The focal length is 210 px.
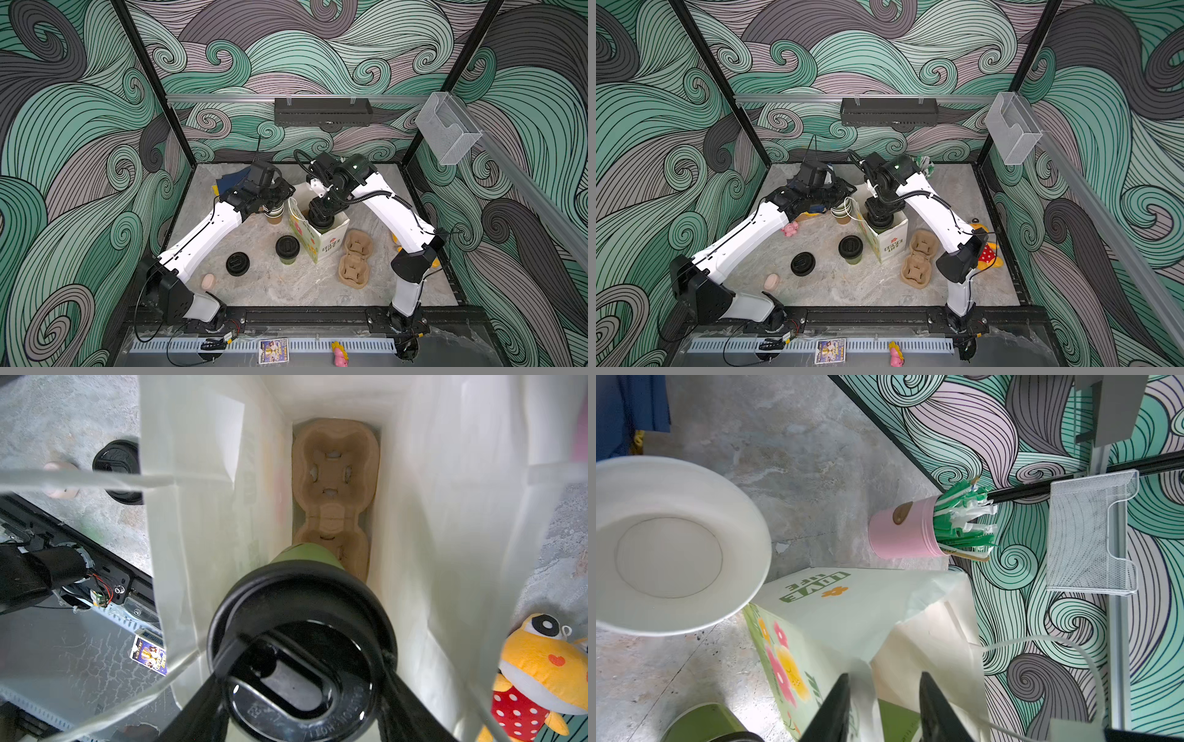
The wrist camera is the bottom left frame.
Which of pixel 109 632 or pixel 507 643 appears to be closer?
pixel 507 643

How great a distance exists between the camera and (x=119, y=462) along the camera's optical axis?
0.306 m

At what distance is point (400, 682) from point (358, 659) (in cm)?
1.5

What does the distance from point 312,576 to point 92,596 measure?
50.9 cm

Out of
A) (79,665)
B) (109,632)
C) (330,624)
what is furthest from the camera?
(79,665)

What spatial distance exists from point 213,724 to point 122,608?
0.456m

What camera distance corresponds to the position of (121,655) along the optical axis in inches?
16.91

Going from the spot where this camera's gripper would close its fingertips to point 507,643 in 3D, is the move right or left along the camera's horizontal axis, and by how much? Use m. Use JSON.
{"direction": "right", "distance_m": 0.321}

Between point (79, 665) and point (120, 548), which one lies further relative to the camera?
point (79, 665)

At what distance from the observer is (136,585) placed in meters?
0.387

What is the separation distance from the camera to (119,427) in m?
0.319

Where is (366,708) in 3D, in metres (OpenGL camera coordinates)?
(0.024, -0.053, -0.076)

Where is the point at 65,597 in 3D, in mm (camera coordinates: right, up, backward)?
(-461, -75, -400)

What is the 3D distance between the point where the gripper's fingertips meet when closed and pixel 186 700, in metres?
0.090

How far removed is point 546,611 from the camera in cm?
32.6

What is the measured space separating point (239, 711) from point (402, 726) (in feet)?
0.189

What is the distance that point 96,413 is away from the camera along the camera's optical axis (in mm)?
318

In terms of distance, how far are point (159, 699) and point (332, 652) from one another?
0.563 m

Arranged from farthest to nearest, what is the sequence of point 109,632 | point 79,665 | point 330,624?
point 79,665
point 109,632
point 330,624

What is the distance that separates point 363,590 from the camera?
0.277 feet

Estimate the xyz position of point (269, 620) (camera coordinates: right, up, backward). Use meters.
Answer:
(-0.011, -0.022, -0.073)

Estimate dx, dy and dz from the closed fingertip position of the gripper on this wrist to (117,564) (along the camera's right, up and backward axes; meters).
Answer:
(-0.334, 0.034, -0.281)

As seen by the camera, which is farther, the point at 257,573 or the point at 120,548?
the point at 120,548

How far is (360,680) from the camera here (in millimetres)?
77

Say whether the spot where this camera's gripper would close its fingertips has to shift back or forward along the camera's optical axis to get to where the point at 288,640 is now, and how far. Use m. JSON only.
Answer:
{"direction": "back", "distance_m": 0.019}

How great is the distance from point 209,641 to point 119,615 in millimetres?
451

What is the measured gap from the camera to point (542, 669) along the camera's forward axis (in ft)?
0.919
